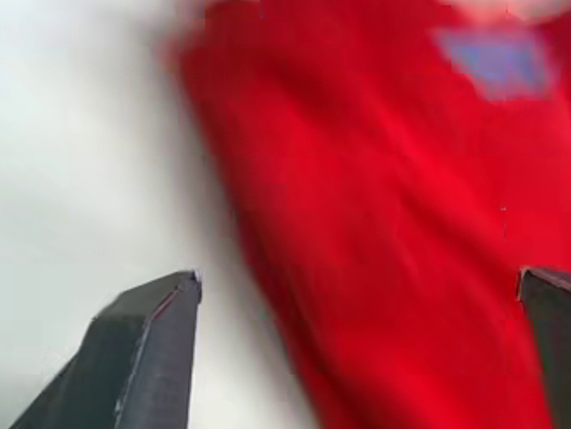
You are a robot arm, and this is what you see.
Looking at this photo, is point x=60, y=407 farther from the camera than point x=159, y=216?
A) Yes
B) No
B
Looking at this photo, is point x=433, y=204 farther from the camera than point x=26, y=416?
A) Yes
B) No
A
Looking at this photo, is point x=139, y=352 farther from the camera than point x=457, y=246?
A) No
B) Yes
A
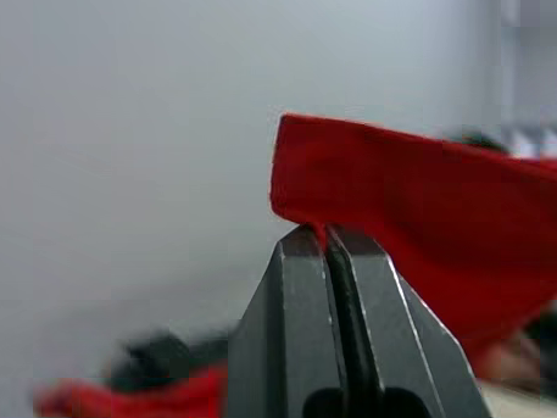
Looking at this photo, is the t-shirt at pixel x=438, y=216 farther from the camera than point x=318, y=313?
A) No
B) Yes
B
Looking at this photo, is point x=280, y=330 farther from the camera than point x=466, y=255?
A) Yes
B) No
B
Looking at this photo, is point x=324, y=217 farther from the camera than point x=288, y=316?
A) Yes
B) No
A
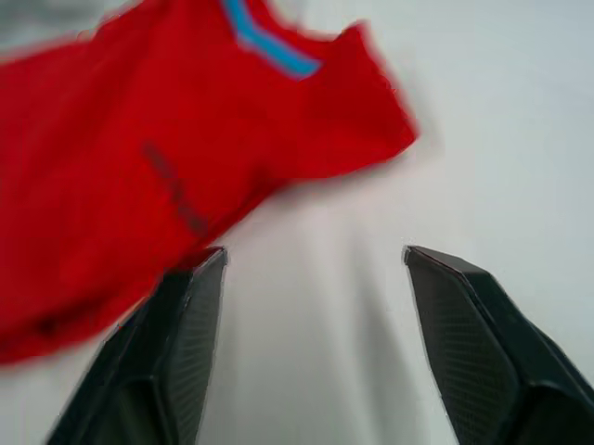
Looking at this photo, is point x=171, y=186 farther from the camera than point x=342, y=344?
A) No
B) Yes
B
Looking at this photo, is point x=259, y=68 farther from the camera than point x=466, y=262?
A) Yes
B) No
A
